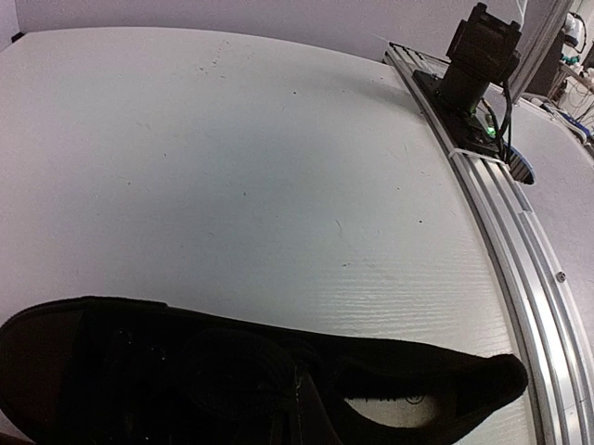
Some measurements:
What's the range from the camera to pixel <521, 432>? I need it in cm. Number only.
14.5

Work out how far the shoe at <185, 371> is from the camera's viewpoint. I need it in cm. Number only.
11.1

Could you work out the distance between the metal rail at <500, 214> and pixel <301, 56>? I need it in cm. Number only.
34.6

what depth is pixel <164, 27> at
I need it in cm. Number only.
46.1

